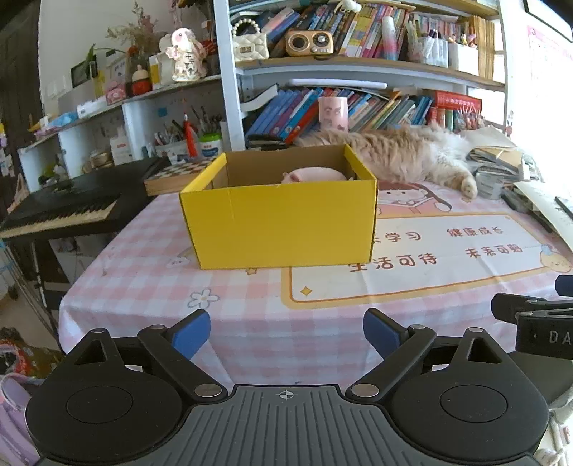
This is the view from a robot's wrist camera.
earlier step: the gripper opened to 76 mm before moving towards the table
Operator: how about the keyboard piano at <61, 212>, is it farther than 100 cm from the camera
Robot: no
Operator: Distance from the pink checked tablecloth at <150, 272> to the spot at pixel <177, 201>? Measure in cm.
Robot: 28.1 cm
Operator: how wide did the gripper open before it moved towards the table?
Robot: it opened to 76 mm.
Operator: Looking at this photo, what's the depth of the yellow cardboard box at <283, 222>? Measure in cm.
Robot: 31.6 cm
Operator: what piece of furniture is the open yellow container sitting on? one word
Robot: table
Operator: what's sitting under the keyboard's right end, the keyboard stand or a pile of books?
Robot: the keyboard stand
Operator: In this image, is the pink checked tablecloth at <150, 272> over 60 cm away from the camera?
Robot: no
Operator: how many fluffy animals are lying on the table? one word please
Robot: one
